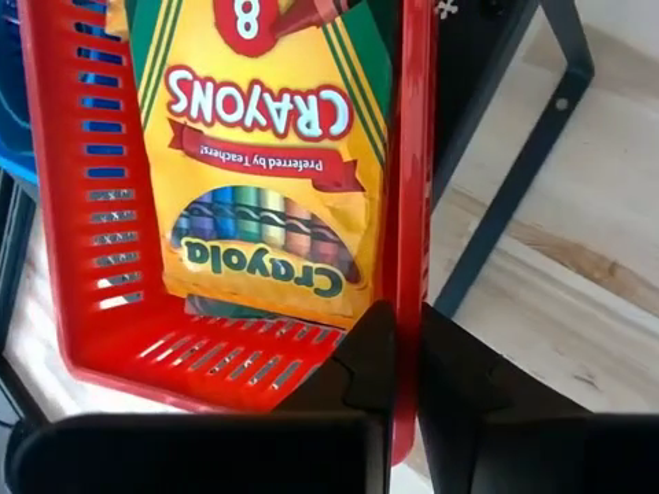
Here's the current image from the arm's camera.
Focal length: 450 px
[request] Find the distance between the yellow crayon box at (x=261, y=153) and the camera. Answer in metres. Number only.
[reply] 0.132
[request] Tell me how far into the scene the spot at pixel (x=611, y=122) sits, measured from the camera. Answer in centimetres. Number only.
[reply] 22.6
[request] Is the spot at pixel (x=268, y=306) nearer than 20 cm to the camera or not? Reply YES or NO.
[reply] YES
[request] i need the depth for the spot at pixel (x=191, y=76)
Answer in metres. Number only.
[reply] 0.137
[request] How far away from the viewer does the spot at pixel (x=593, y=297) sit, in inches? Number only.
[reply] 9.2
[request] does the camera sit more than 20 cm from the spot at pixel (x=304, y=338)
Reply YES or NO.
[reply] NO
